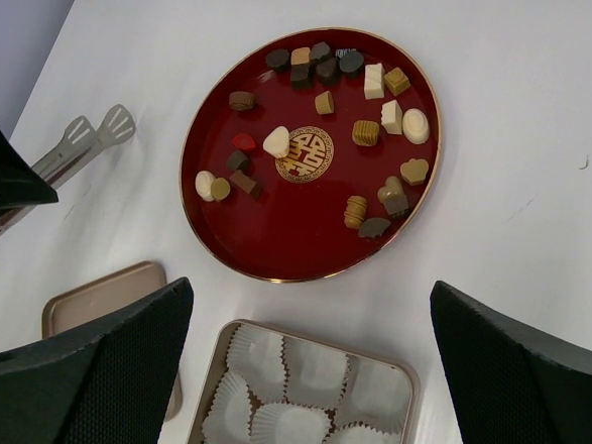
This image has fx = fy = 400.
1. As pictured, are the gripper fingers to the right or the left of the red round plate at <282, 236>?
right
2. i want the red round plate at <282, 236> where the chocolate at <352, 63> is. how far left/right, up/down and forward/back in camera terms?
77mm right, 199mm up, 25mm forward
